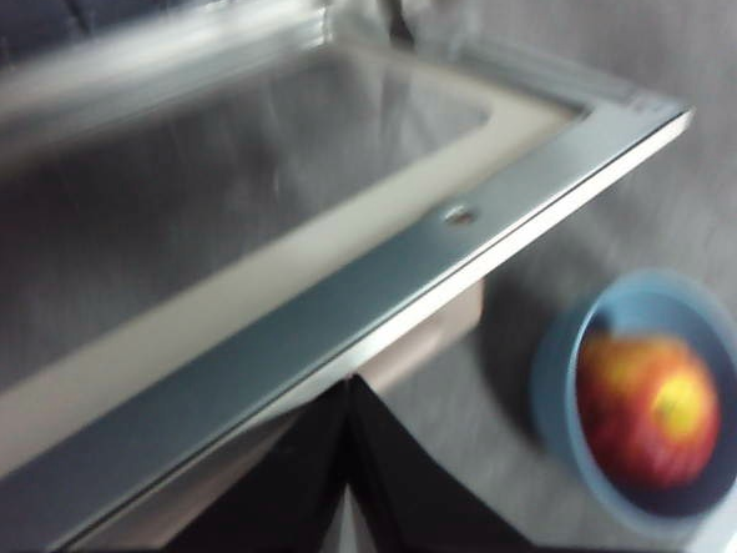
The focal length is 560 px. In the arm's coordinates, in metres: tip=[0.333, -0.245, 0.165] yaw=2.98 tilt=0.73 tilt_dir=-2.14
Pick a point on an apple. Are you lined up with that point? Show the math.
Apple: pixel (646, 393)
Spot straight below the gripper: (241, 410)
Error right in the image ~ 0.182 m
Error up in the image ~ 0.008 m
Image right, in the arm's axes = (cos(yaw), sin(yaw)) = (cos(2.98), sin(2.98)) = (-0.987, 0.161)
Image up, in the arm's axes = (-sin(yaw), cos(yaw)) = (-0.161, -0.987)
Move = error right * image right + error up * image up = 0.182 * (-0.987, 0.161) + 0.008 * (-0.161, -0.987) = (-0.181, 0.021) m
Target = tip + move = (0.333, -0.245) + (-0.181, 0.021) = (0.152, -0.224) m
Length of the move = sqrt((-0.181)**2 + 0.021**2) = 0.182 m
Lined up (within 0.02 m)? 0.182 >= 0.02, so no
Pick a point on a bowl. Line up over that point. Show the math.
Bowl: pixel (655, 302)
Spot straight below the gripper: (241, 410)
Error right in the image ~ 0.219 m
Error up in the image ~ 0.058 m
Image right, in the arm's axes = (cos(yaw), sin(yaw)) = (cos(2.98), sin(2.98)) = (-0.987, 0.161)
Image up, in the arm's axes = (-sin(yaw), cos(yaw)) = (-0.161, -0.987)
Move = error right * image right + error up * image up = 0.219 * (-0.987, 0.161) + 0.058 * (-0.161, -0.987) = (-0.225, -0.022) m
Target = tip + move = (0.333, -0.245) + (-0.225, -0.022) = (0.108, -0.267) m
Length of the move = sqrt((-0.225)**2 + (-0.022)**2) = 0.226 m
Lined up before moving (within 0.02 m)? 0.226 >= 0.02, so no
